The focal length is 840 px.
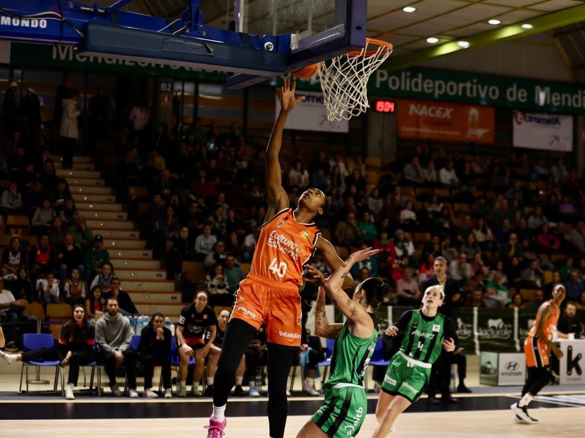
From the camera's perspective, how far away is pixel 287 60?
20.8 ft

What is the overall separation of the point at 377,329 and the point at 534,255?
13596mm

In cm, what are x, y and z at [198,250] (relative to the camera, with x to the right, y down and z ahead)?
(-174, 58, 1563)

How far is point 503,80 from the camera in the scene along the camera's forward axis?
70.7 ft

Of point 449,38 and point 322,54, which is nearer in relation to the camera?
point 322,54

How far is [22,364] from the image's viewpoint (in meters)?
12.0

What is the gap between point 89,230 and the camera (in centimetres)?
1532

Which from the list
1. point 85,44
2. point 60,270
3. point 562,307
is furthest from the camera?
point 562,307

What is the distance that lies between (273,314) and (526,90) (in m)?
17.2

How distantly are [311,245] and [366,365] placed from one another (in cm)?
100

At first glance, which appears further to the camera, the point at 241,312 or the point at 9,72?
the point at 9,72

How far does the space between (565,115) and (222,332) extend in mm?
13994

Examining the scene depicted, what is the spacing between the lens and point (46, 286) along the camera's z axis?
13653 mm

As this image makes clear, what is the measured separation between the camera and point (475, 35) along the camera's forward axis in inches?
685

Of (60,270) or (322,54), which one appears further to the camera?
(60,270)

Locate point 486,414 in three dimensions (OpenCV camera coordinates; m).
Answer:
(2.59, 2.61, 11.31)

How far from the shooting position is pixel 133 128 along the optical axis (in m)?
18.4

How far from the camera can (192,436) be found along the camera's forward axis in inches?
350

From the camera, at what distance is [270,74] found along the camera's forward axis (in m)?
6.28

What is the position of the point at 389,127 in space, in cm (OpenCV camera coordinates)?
(246, -231, 2133)

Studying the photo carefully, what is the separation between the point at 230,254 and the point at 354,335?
8482 millimetres

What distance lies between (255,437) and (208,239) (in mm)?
7237

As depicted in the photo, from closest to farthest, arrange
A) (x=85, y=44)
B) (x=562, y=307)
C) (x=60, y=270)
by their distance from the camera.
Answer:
(x=85, y=44) → (x=60, y=270) → (x=562, y=307)
